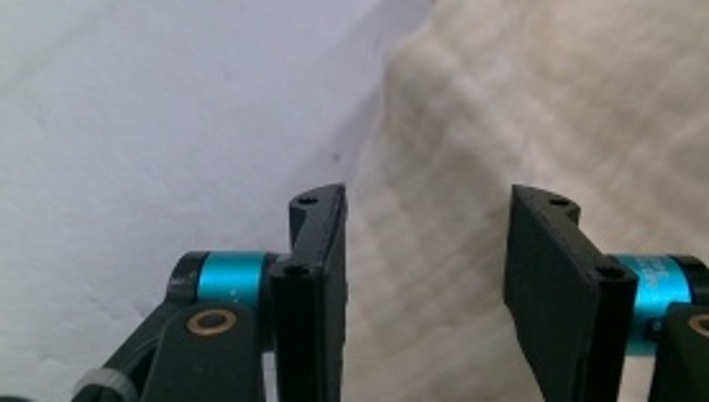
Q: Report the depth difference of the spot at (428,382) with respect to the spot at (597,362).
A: The spot at (428,382) sits 3.1 centimeters further back.
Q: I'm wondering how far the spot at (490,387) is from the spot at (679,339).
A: About 4.2 centimeters apart.
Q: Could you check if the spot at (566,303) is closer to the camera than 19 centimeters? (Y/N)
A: Y
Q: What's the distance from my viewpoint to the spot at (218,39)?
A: 16.0 centimeters.
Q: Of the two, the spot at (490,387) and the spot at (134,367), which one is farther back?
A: Looks like the spot at (490,387).
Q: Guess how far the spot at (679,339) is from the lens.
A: Approximately 6.6 centimeters.
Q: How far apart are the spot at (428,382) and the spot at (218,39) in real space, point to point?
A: Approximately 11.1 centimeters.
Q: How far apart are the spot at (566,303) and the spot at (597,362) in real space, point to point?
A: Straight line: 1.0 centimeters.
